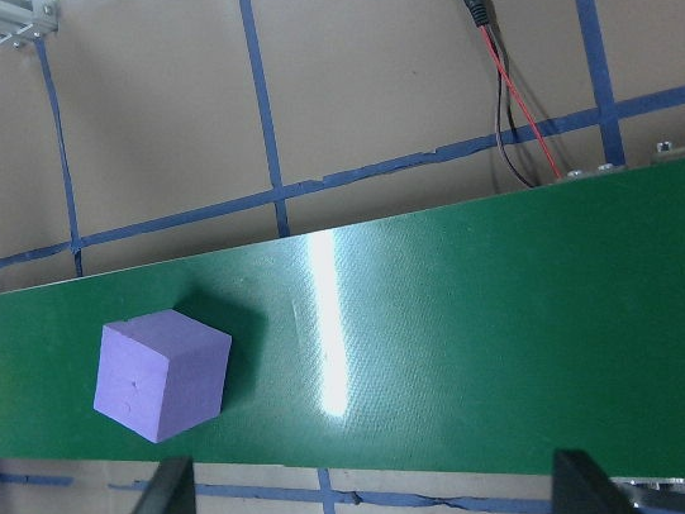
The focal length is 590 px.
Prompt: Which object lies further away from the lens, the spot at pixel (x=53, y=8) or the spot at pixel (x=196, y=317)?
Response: spot at pixel (x=53, y=8)

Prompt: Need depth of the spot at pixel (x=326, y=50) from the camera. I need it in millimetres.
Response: 432

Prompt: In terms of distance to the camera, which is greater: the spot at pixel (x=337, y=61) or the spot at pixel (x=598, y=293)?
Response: spot at pixel (x=337, y=61)

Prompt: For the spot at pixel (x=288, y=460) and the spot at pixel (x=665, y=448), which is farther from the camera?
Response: spot at pixel (x=288, y=460)

